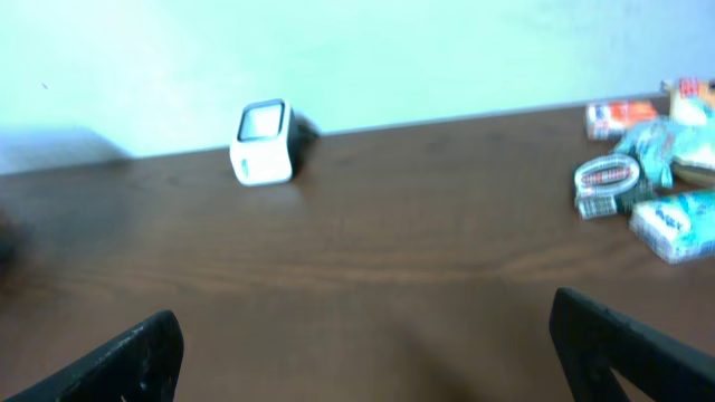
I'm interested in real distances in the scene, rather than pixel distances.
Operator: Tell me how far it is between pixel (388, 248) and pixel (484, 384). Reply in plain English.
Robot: Measured point to point, pixel (388, 248) and pixel (484, 384) are 16.5 centimetres apart.
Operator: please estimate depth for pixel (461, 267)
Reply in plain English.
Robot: Pixel (461, 267) has a depth from the camera of 35.2 centimetres.
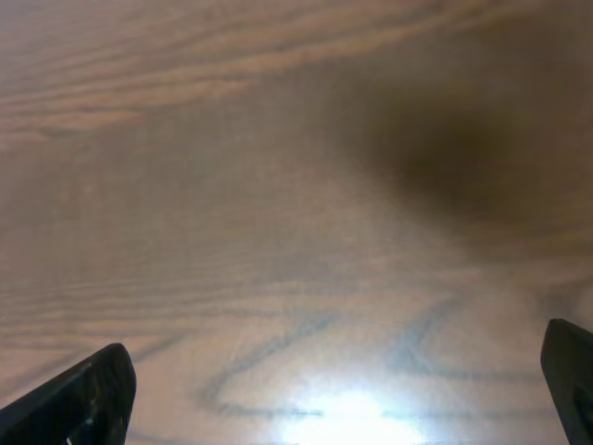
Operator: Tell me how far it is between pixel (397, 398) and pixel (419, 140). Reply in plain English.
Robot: Measured point to point, pixel (397, 398) and pixel (419, 140) are 16.9 centimetres apart.
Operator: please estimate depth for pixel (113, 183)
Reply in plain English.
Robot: Pixel (113, 183) has a depth from the camera of 33.4 centimetres.
